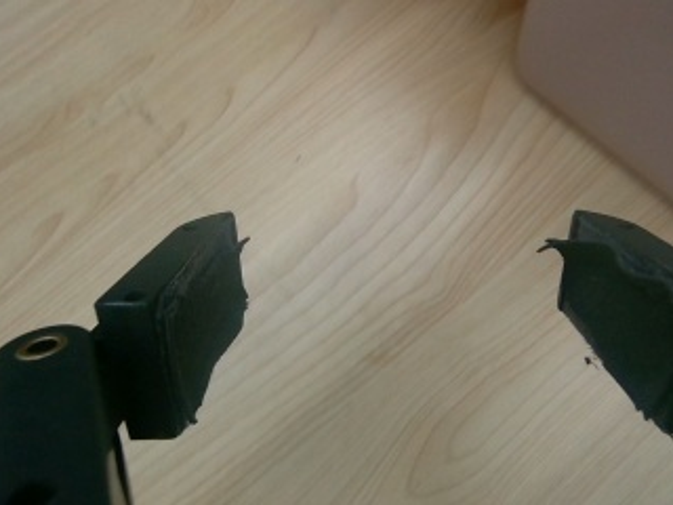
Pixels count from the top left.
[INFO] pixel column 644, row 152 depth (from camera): 19.4 centimeters
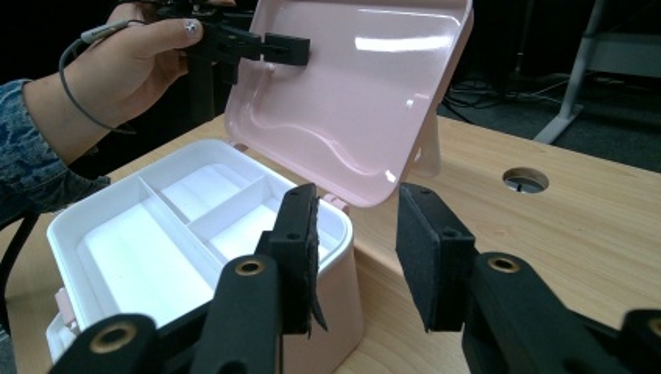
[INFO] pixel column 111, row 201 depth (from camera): 29.7 centimeters
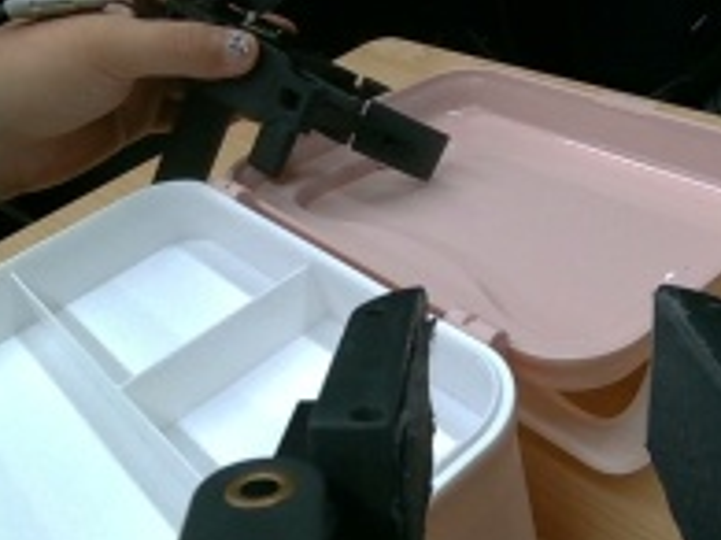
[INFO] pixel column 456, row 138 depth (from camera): 40.7 centimeters
